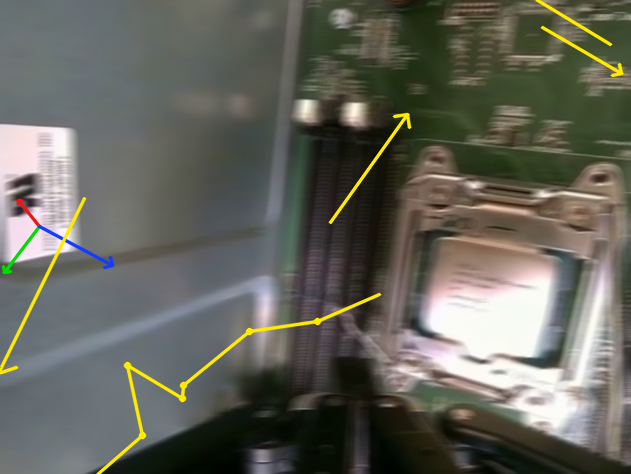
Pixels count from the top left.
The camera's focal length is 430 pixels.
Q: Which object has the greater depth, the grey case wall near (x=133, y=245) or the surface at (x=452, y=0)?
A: the surface at (x=452, y=0)
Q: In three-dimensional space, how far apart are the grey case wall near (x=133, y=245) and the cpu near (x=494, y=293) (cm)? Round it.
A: around 12cm
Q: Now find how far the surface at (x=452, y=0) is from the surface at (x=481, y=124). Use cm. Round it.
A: around 5cm
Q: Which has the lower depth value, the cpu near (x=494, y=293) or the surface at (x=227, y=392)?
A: the cpu near (x=494, y=293)
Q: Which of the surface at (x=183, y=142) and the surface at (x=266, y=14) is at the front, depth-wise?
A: the surface at (x=183, y=142)
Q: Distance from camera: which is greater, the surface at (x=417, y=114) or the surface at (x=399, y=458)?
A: the surface at (x=417, y=114)
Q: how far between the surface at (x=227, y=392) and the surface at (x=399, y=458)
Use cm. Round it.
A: around 12cm
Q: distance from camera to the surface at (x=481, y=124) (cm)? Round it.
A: around 16cm
